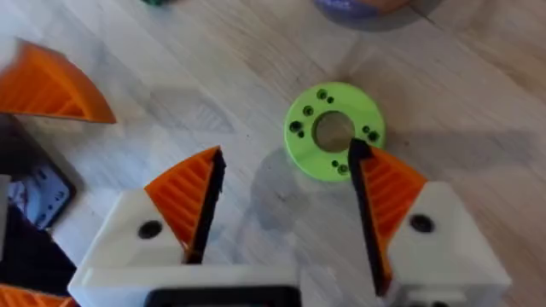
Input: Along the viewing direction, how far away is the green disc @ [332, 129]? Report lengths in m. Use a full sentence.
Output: In this image, the depth of the green disc @ [332, 129] is roughly 0.30 meters.
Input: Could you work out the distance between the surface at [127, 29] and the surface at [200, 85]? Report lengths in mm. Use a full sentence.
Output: The real-world distance between the surface at [127, 29] and the surface at [200, 85] is approximately 116 millimeters.
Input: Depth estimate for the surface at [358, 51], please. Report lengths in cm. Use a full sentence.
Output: Seen from the camera, the surface at [358, 51] lies at a depth of 30 centimeters.
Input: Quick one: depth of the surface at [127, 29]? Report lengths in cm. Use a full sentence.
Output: Measured from the camera, the surface at [127, 29] is 36 centimeters away.
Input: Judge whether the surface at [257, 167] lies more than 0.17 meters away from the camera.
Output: yes
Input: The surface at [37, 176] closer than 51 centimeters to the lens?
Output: yes
